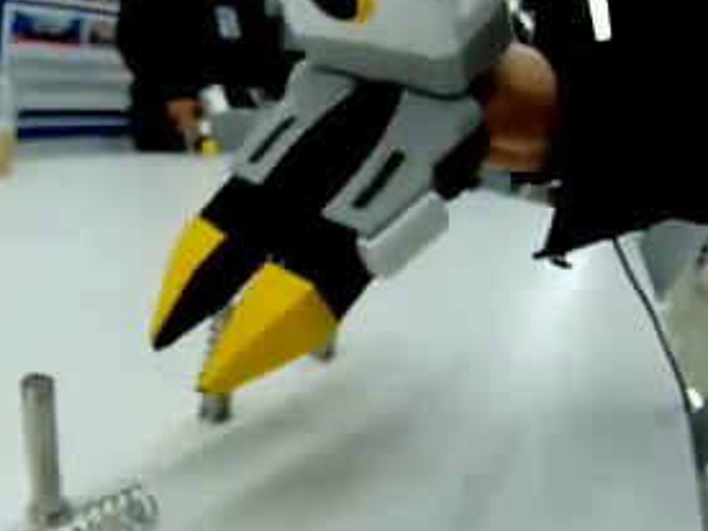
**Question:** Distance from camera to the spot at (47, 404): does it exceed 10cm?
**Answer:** Yes.

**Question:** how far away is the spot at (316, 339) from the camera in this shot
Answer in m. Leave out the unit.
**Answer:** 0.174

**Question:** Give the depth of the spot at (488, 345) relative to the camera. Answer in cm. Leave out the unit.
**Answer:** 41.5

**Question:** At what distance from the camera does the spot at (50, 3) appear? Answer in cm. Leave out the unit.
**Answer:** 194.2

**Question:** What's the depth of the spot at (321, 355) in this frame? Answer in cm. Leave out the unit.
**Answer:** 33.5

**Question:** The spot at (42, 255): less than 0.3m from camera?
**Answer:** No.

